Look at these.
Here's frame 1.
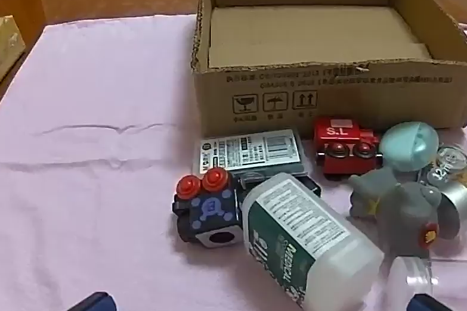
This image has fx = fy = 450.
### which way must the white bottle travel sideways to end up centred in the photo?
left

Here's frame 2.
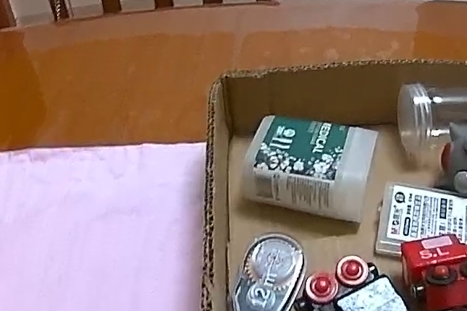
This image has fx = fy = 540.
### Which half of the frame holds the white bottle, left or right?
right

